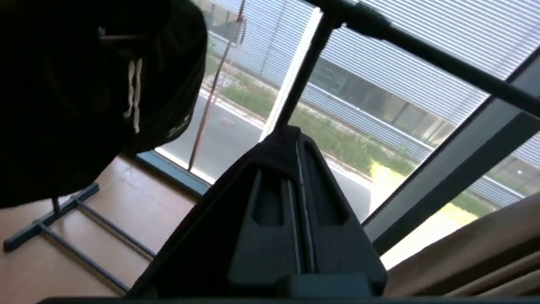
The point at column 115, row 225 has a depth from the camera of 120.5 centimetres.
The estimated depth of the point at column 484, row 154 from the camera is 73.3 centimetres.
From the point at column 288, row 14 to the point at column 361, row 186 it is 73.1 centimetres.
In this image, the depth of the point at column 288, row 14 is roughly 88.4 centimetres.
In this image, the depth of the point at column 391, row 218 is roughly 104.6 centimetres.
